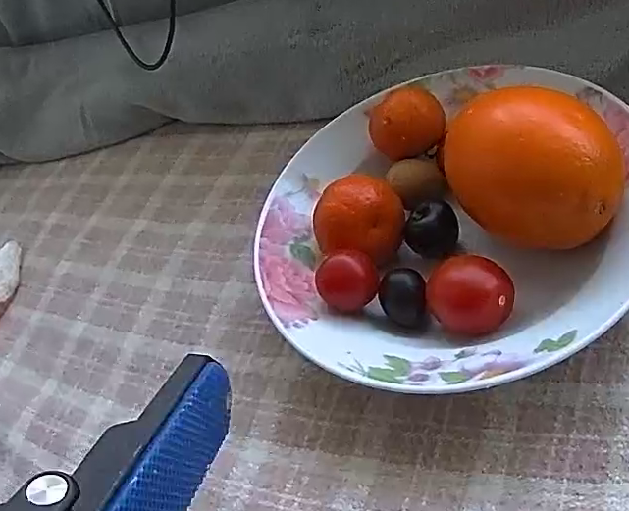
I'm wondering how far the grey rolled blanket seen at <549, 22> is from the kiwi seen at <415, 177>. 11.4 centimetres
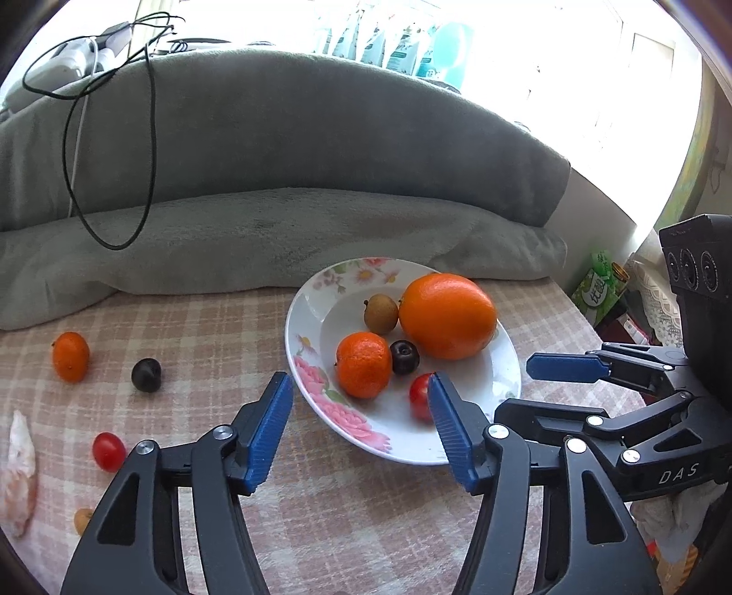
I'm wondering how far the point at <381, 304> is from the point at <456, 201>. 17.9 centimetres
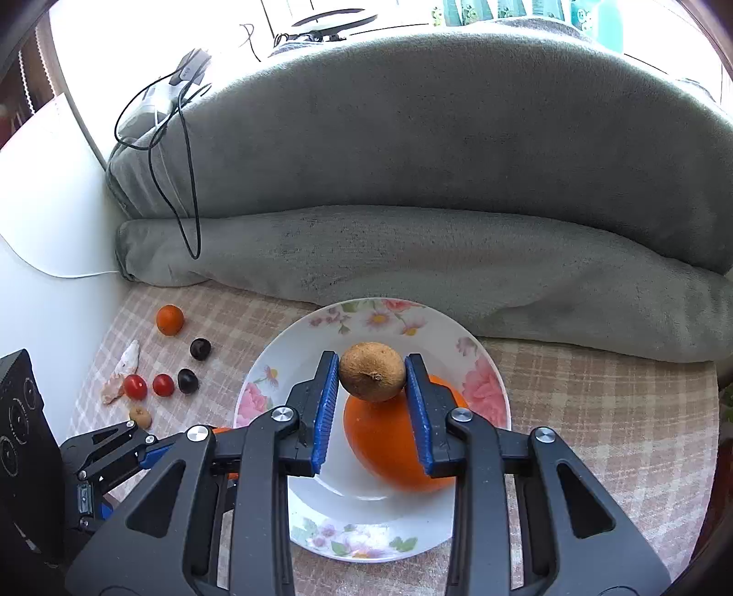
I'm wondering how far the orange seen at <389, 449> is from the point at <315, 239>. 16.2 centimetres
